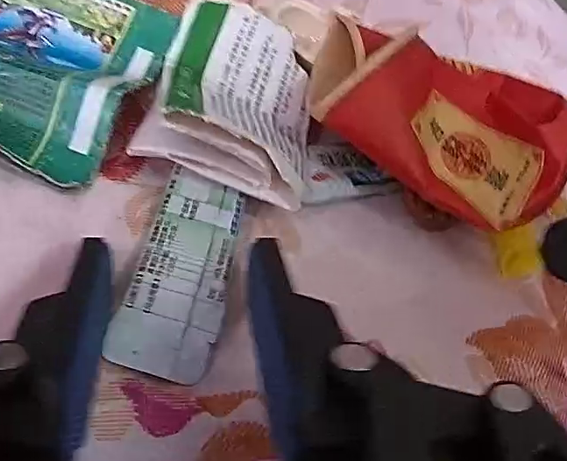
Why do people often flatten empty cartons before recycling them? Flattened cartons take up less room in the bin.
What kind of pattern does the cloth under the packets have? Leafy or floral shapes
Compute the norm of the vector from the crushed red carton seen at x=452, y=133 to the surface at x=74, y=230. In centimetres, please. 11.8
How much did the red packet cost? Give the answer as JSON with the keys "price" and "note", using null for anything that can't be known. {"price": null, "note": "The photo can't show what the red packet cost."}
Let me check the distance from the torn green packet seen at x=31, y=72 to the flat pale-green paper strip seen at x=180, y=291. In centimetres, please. 7.4
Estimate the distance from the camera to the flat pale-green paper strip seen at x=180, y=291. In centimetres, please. 12.2
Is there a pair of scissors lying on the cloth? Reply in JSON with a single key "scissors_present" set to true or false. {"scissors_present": false}
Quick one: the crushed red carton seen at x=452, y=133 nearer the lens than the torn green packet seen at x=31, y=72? No
